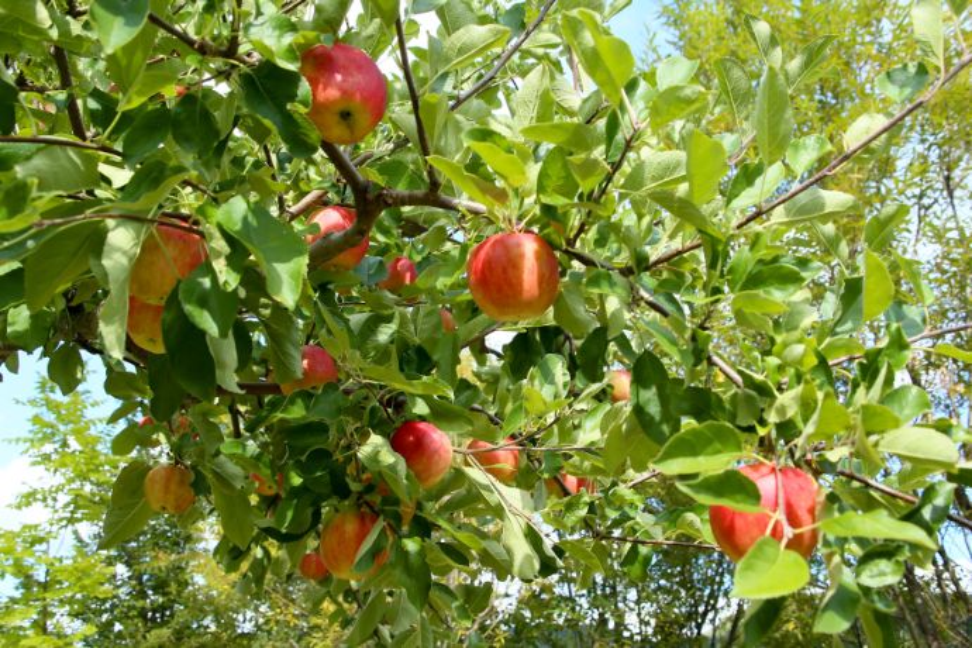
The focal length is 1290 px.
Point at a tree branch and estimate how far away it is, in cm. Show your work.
Pixel: (416, 107)
Opposite edges: (396, 19), (434, 190)
Size in pixels = sqrt((434 - 396)**2 + (190 - 19)**2) = 175 px
Actual size ~ 14.5 cm
Distance from the camera = focal length * actual size / size in pixels = 1290 * 14.5 / 175 = 106.9 cm
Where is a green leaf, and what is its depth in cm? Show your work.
Pixel: (268, 247)
Opposite edges: (231, 199), (300, 289)
Size in pixels = sqrt((300 - 231)**2 + (289 - 199)**2) = 113 px
Actual size ~ 7.7 cm
Distance from the camera = focal length * actual size / size in pixels = 1290 * 7.7 / 113 = 87.9 cm
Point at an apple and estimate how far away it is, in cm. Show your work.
Pixel: (758, 523)
Opposite edges: (716, 538), (817, 488)
Size in pixels = sqrt((817 - 716)**2 + (538 - 488)**2) = 113 px
Actual size ~ 7.4 cm
Distance from the camera = focal length * actual size / size in pixels = 1290 * 7.4 / 113 = 84.5 cm
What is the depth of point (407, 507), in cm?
125.6
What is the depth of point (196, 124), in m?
0.976
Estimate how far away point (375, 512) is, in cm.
127.9
